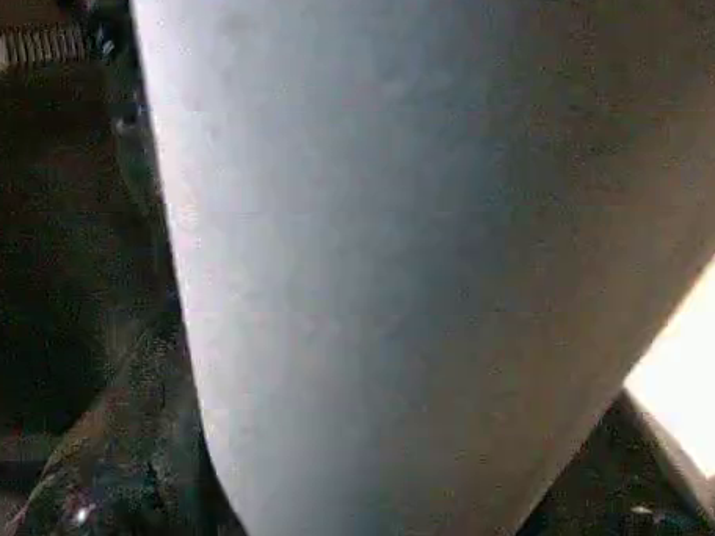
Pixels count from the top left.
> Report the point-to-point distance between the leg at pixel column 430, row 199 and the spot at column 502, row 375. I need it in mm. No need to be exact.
~20 millimeters.
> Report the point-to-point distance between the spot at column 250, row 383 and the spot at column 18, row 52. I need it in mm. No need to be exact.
~183 millimeters.
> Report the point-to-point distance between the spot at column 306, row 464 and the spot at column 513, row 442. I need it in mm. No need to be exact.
~21 millimeters.
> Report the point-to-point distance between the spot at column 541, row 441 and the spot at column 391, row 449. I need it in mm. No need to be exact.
~16 millimeters.
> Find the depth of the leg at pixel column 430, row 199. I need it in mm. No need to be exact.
~45 millimeters.
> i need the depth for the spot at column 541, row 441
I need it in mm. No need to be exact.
~66 millimeters.
